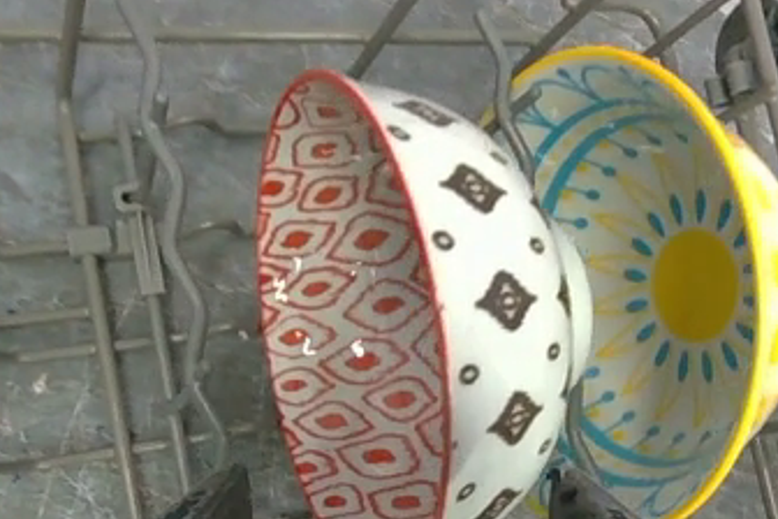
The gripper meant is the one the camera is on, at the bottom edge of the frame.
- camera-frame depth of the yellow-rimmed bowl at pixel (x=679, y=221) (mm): 253
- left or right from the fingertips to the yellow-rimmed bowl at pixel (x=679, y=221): right
